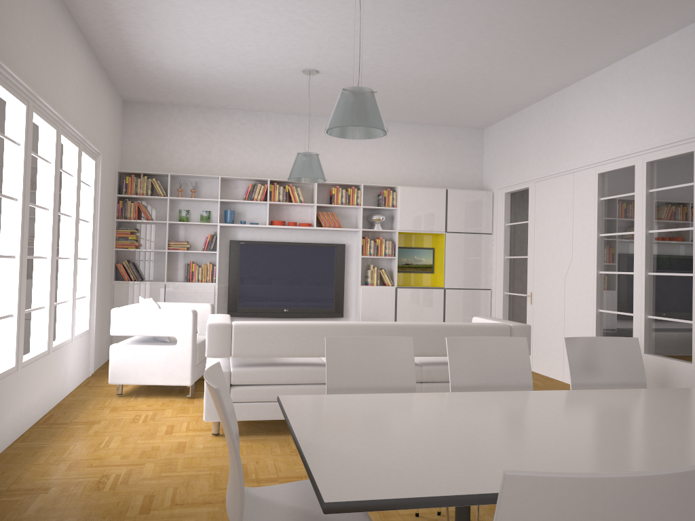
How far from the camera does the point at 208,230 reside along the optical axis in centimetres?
846

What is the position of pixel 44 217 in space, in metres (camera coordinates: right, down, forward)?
(-2.50, -0.25, 4.96)

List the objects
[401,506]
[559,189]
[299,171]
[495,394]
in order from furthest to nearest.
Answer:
[559,189] > [299,171] > [495,394] > [401,506]

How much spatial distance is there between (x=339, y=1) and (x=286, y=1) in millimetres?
449

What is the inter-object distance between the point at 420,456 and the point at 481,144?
8152mm

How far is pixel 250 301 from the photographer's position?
8481mm

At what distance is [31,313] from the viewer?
4699mm

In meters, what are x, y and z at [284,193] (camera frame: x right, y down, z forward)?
(-0.88, -0.77, 8.44)

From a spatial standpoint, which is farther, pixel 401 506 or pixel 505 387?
pixel 505 387

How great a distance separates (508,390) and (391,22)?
3.58m

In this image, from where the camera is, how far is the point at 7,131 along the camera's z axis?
4.04m

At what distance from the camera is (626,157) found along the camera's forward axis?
6.07 m

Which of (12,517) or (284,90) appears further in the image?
(284,90)

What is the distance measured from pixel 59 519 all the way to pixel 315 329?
2.13 metres

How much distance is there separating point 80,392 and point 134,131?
13.0 ft

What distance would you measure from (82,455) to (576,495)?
3.70 metres

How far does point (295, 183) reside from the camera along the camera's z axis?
28.6 ft

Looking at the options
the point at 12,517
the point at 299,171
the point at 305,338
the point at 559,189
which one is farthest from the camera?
the point at 559,189

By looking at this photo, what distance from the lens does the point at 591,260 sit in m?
6.61

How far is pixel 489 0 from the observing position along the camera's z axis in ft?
16.2

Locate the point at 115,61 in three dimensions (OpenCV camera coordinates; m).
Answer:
(-2.58, -2.07, 6.68)

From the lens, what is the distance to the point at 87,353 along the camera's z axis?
6.52 metres

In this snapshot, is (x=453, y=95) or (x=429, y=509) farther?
(x=453, y=95)
